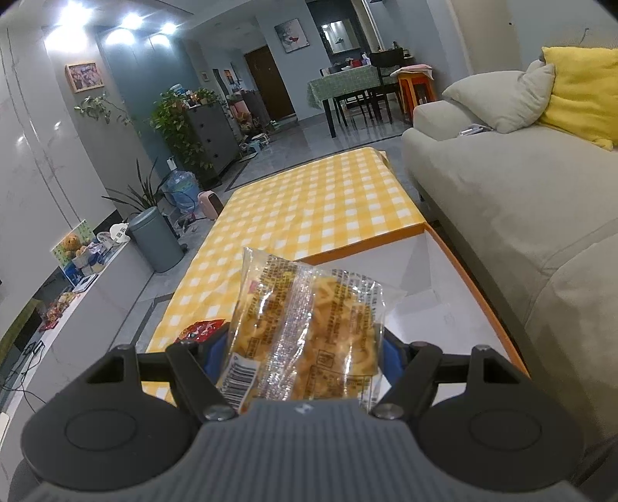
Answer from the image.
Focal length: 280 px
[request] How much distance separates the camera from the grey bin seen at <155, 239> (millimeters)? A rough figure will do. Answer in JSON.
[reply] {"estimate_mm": 1705}
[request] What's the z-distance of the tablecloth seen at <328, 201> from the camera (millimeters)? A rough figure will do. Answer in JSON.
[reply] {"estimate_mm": 752}
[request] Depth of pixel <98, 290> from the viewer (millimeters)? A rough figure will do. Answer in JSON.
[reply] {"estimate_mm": 1343}
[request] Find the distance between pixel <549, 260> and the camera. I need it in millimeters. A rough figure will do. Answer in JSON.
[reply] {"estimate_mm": 369}
